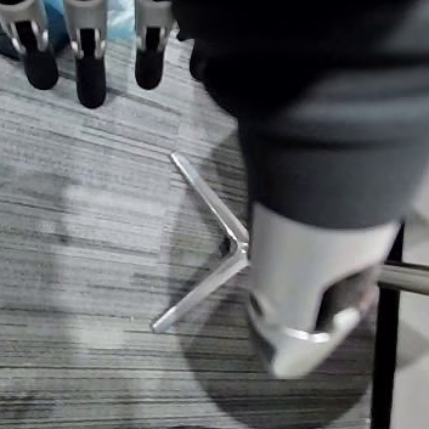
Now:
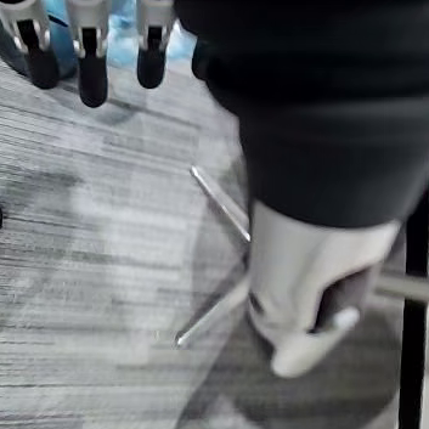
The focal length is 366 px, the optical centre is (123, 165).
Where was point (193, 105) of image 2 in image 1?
[174, 91]
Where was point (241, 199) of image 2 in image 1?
[219, 188]
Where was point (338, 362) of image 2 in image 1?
hidden
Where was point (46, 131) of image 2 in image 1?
[25, 112]
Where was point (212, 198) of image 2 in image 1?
[191, 185]
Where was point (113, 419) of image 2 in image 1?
[85, 403]
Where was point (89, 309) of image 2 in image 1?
[63, 292]
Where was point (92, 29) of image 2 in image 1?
on the gripper
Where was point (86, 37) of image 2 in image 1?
on the gripper
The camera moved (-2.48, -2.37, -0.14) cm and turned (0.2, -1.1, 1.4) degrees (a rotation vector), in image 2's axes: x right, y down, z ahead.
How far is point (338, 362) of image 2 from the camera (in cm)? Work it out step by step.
In image 1: hidden, so can't triangulate
Estimated depth ≈ 78.5 cm
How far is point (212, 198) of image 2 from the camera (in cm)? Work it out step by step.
In image 1: (191, 185)
Lens distortion: small
Corrected for the turn = (191, 185) rotated by (-0.2, 1.1, -1.4) degrees = (199, 185)
Disparity in x = 199 - 212 = -13 px
Pixels from centre = 199 - 123 = 76 px
Depth = (focal length × move right - pixels from centre × move ahead) / disparity = (366 × (-2.48) - 76 × (-0.14)) / (-13) = (-907.68 - (-10.64)) / (-13) = -897.04 / (-13) = 69.0 cm
